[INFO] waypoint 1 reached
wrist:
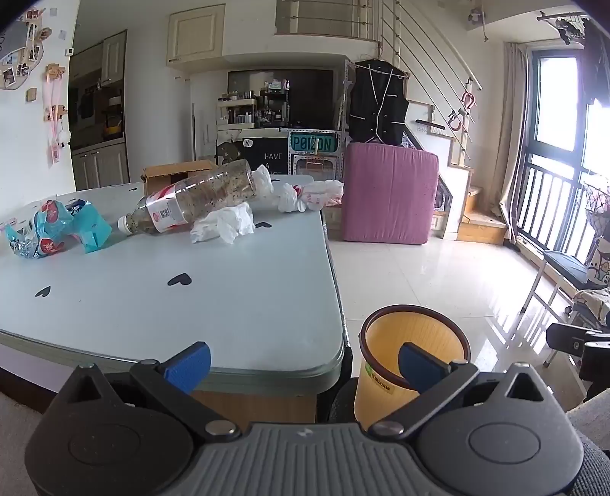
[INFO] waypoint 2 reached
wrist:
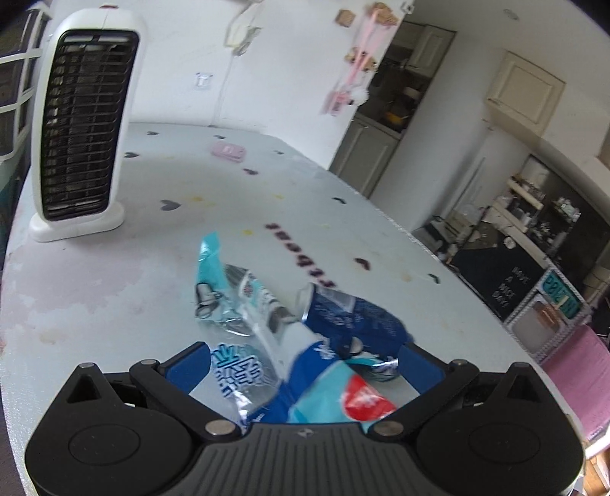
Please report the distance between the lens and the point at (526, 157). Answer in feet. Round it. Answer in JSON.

{"answer_ft": 5}

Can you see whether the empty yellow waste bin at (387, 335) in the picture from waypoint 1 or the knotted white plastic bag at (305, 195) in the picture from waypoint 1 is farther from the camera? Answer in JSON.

{"answer": "empty yellow waste bin"}

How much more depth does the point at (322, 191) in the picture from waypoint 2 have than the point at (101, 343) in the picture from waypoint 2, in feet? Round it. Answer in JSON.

{"answer_ft": 1}

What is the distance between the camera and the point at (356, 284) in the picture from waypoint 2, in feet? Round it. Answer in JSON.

{"answer_ft": 1}

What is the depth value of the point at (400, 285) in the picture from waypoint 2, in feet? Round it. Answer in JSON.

{"answer_ft": 1}

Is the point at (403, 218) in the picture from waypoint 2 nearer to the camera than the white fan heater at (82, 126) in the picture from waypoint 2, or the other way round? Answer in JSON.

{"answer": "white fan heater at (82, 126) in the picture from waypoint 2"}

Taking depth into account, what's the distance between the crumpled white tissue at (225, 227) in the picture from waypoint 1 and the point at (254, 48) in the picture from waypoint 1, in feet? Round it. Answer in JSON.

{"answer_ft": 7}

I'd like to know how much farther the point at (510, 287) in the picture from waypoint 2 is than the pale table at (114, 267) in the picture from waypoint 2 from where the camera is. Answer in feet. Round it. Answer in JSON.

{"answer_ft": 5}

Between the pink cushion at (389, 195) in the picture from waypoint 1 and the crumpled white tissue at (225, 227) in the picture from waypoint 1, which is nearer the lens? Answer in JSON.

{"answer": "crumpled white tissue"}

